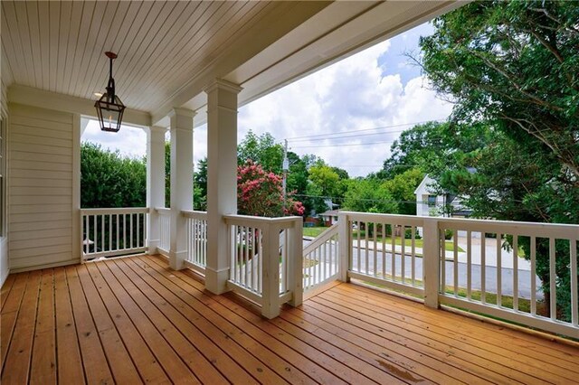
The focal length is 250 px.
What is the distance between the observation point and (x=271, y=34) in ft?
6.85

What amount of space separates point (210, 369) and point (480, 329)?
7.03 feet

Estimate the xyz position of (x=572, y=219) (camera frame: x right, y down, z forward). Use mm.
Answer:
(3133, 296, 2730)

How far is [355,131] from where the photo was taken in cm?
1305

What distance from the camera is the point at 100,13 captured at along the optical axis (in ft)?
6.71

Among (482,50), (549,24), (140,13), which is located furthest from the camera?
(482,50)

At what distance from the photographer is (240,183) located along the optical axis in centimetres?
669

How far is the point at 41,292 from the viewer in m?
2.88

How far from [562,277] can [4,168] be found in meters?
7.40

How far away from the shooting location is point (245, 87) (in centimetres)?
307

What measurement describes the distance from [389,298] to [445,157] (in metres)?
3.14

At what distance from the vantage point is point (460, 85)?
3332 millimetres

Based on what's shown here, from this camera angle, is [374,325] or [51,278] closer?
[374,325]

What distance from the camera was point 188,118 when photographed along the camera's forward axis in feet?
12.6

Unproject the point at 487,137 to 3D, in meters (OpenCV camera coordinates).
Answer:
(2.98, -0.83, 3.71)

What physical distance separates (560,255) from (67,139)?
7236 mm

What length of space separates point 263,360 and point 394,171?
1000cm

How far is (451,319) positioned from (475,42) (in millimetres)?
3349

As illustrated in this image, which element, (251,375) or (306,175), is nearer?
(251,375)

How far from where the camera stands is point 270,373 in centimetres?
154

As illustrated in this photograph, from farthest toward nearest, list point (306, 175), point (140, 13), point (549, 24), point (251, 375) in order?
point (306, 175) > point (549, 24) > point (140, 13) > point (251, 375)

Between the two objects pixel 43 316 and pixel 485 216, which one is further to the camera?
pixel 485 216

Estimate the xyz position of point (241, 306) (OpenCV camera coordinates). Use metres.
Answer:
(-0.50, 1.17, 2.53)
